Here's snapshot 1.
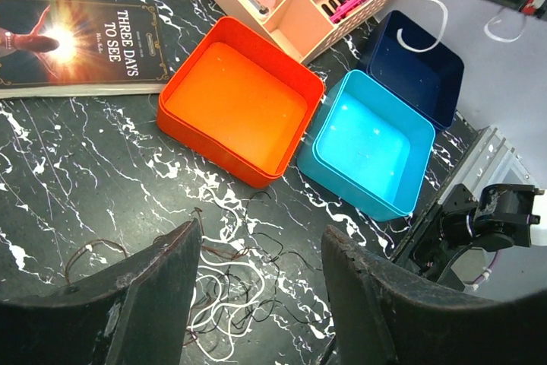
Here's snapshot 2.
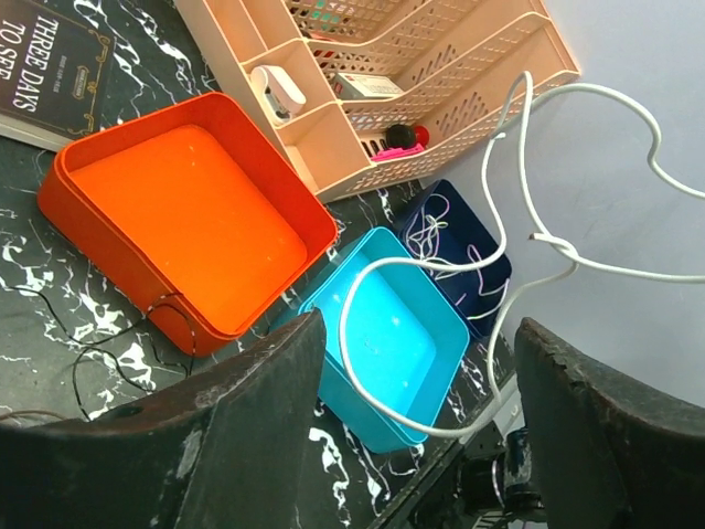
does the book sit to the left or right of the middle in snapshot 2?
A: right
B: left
B
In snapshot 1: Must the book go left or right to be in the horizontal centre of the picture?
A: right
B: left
A
